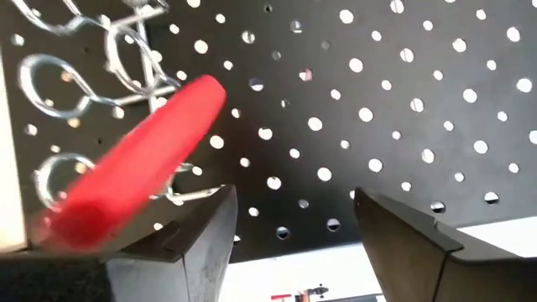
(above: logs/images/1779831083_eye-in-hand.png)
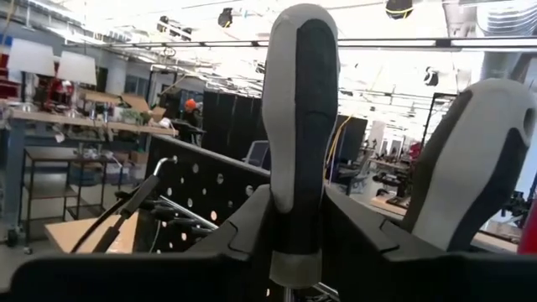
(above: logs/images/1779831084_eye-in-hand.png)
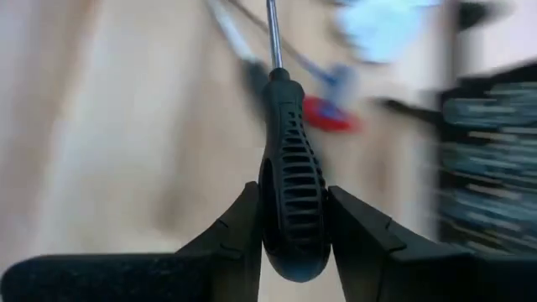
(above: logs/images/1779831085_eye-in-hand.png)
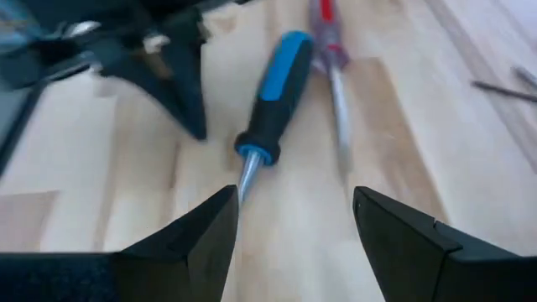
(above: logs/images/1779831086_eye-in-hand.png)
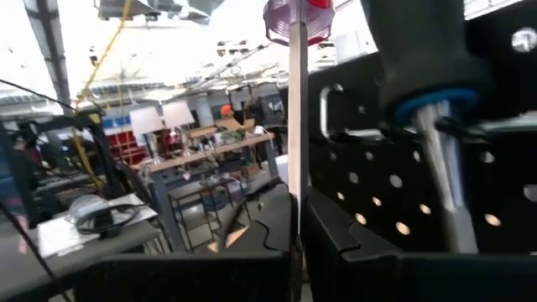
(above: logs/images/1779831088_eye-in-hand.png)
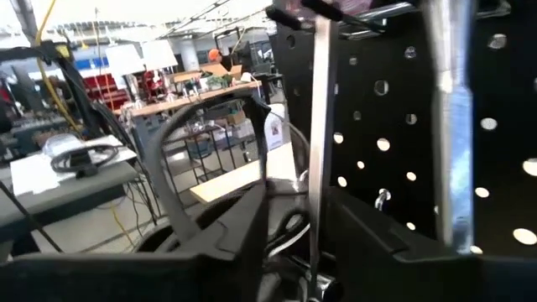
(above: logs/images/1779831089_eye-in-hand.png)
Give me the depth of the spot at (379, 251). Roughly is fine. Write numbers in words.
Six centimetres.

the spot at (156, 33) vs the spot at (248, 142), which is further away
The spot at (156, 33).

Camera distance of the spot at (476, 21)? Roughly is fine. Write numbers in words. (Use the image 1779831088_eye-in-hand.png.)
Ten centimetres.

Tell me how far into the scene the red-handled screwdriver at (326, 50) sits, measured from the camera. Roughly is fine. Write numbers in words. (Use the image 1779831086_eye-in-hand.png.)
Twenty-six centimetres.

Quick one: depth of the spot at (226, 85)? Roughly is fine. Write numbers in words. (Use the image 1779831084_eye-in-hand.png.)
Four hundred ninety centimetres.

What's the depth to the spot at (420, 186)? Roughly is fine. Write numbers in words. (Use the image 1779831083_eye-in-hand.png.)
Fourteen centimetres.

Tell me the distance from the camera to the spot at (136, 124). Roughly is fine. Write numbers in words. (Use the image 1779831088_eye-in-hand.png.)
Two hundred twenty-seven centimetres.

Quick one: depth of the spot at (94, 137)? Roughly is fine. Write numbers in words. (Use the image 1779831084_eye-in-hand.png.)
Two hundred twenty-seven centimetres.

